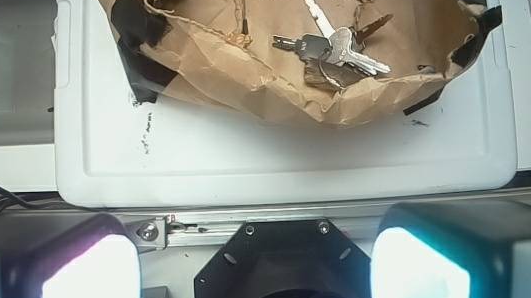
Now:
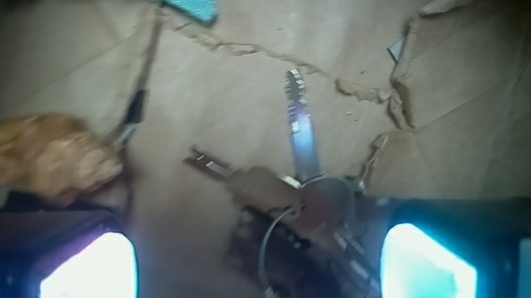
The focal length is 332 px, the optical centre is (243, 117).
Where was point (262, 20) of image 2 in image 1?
out of view
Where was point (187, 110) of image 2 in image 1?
[266, 23]
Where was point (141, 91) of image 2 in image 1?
[244, 19]
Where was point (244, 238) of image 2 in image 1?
[310, 70]
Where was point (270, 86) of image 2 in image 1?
[298, 3]
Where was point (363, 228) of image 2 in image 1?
[362, 47]
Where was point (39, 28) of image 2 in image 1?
[191, 7]
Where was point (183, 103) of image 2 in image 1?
[263, 21]
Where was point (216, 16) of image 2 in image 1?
out of view
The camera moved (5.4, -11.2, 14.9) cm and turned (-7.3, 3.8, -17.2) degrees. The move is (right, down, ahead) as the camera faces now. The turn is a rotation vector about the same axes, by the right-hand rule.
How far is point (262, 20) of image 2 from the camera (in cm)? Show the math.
Match in image 1: out of view, so can't triangulate
Estimated depth ~ 13.7 cm
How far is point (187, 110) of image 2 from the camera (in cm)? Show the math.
Match in image 1: (266, 23)
Lens distortion: small
Corrected for the turn = (266, 23) rotated by (7.3, -3.8, 17.2) degrees = (279, -15)
Shift in y = -15 - 110 = -125 px
Pixels from centre = -15 - 117 = -132 px
Depth = (focal length * move down - pixels from centre * move ahead) / shift = (332 * (-11.2) - (-132) * 14.9) / (-125) = (-3718.4 - (-1966.8)) / (-125) = -1751.6 / (-125) = 14.0 cm
